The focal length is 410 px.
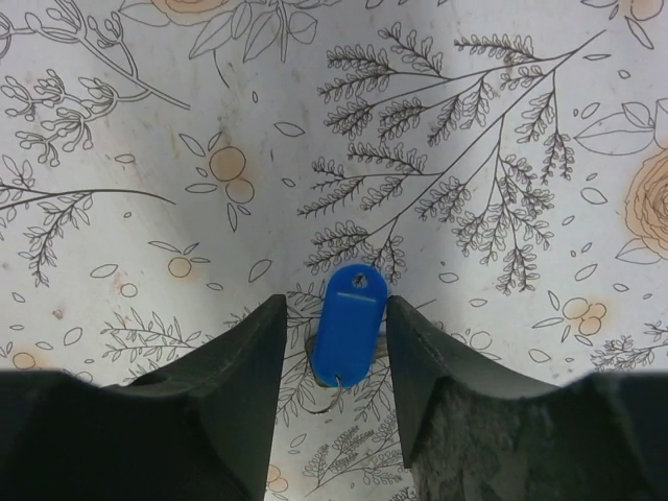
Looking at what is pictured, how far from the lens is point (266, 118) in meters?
0.14

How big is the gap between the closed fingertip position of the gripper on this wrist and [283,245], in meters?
0.03

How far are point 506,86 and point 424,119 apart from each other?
2.8cm

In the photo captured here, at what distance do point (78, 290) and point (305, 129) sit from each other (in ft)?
0.34

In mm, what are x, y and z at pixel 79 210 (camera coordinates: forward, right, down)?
(144, -92, -16)

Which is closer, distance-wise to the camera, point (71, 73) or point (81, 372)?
point (71, 73)

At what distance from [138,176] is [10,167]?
1.75 inches

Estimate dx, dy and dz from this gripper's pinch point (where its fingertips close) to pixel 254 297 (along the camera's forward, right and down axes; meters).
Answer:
(0.003, -0.030, -0.003)

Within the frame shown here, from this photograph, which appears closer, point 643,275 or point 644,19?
point 644,19

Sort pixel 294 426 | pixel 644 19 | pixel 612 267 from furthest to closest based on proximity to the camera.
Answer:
pixel 294 426
pixel 612 267
pixel 644 19

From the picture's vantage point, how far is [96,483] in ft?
0.12

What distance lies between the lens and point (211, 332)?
15.6cm

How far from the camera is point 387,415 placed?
165 millimetres

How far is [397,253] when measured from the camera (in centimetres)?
14.7

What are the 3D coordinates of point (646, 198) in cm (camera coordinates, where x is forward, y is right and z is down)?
(14.0, 10.7, -2.0)

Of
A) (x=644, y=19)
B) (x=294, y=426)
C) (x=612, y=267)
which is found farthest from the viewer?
(x=294, y=426)

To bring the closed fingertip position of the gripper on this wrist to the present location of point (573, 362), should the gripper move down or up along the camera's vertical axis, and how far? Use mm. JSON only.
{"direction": "down", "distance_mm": 23}

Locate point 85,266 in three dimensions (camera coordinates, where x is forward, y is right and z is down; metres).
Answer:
(0.149, -0.093, 0.004)

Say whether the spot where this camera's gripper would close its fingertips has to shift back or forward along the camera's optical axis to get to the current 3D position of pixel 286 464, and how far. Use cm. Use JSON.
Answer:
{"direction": "forward", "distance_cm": 2.3}

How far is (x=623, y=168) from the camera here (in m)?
0.14

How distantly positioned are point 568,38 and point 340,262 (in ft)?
0.34

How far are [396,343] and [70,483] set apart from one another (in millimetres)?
88

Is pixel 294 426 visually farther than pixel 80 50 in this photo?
Yes

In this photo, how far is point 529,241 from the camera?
14.5 cm

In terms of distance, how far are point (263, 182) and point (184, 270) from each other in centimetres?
4.4

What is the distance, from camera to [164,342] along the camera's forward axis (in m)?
0.16

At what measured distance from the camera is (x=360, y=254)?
0.482 ft
